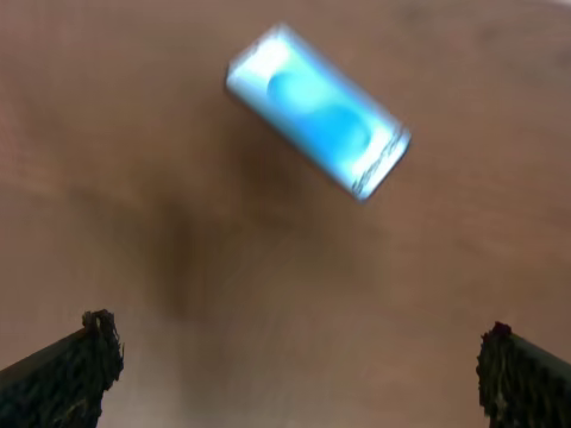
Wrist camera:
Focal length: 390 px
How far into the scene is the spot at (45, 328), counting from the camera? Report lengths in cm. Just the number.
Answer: 23.9
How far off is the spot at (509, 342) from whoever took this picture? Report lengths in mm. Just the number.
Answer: 83
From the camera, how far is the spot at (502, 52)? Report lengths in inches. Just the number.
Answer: 16.2
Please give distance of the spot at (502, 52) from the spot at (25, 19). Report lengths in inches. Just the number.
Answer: 17.8
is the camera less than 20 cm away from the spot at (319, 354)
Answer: Nope
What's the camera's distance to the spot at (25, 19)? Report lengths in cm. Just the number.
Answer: 30.3
